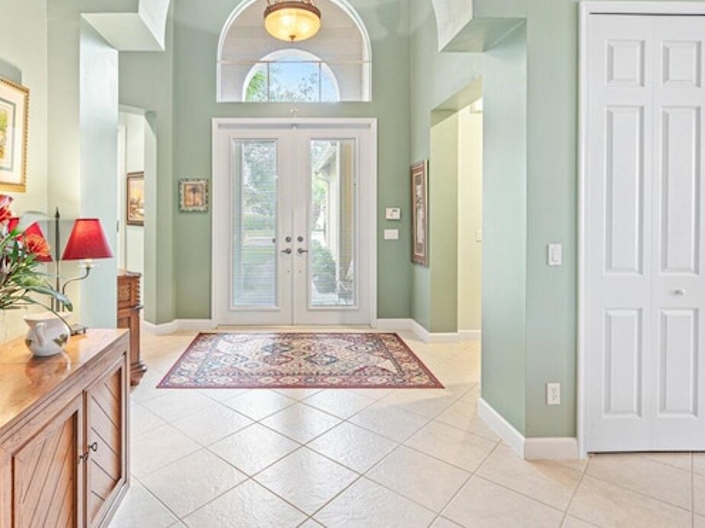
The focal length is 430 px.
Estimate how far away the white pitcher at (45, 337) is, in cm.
174.4
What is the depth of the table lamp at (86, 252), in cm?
218.4
